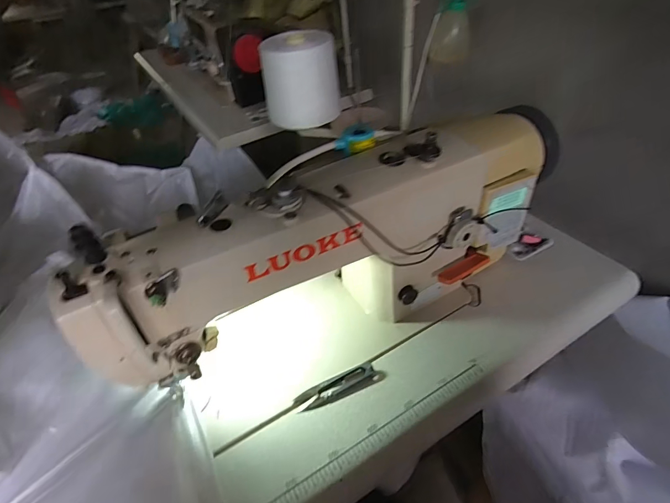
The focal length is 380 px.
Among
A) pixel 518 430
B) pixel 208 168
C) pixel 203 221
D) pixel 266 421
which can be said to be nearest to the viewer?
pixel 203 221

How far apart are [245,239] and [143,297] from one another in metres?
0.10

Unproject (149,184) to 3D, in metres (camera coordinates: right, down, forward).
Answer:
(-0.684, -0.246, 1.388)

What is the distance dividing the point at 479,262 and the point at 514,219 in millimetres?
78

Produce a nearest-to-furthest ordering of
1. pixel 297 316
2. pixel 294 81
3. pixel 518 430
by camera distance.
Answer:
pixel 297 316 < pixel 518 430 < pixel 294 81

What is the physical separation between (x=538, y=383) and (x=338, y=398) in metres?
0.41

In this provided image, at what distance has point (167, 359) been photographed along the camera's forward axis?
0.36m

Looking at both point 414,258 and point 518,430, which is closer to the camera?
point 414,258

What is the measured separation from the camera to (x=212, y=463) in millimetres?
402

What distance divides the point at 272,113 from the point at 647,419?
0.84m

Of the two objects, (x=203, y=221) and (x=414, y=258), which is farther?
(x=414, y=258)

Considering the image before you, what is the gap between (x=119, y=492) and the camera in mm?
380

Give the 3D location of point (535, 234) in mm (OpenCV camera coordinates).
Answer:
(336, -28, 646)

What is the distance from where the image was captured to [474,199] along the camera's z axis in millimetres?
469

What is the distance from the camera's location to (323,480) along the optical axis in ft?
1.29

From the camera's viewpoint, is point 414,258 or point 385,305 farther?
point 385,305

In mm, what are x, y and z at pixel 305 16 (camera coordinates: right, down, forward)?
(-84, -662, 1069)

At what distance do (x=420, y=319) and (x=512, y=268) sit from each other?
7.24 inches

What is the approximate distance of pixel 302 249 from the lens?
372 mm

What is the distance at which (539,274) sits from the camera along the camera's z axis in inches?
23.47

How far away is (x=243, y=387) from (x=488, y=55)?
0.91 meters

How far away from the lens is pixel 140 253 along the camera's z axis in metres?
0.33

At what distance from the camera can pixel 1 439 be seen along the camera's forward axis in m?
0.41
